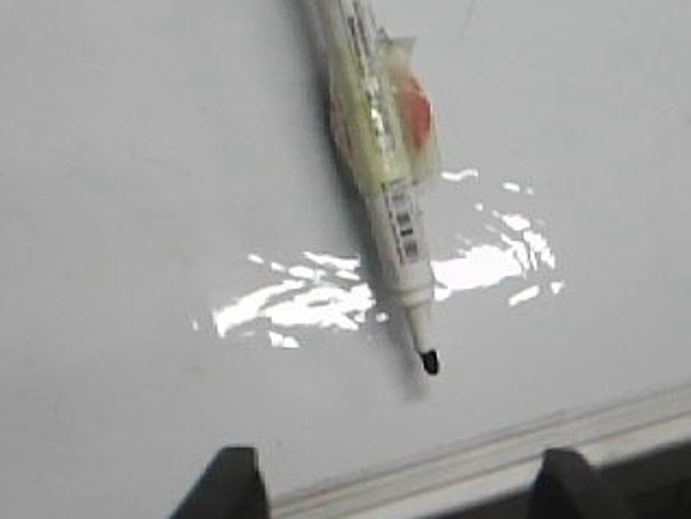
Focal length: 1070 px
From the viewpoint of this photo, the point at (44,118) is 306 mm away.
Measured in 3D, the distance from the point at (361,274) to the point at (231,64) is 73 mm.
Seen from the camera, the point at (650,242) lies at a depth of 336 mm.
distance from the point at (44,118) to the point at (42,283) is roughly 46 mm
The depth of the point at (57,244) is 306 mm.
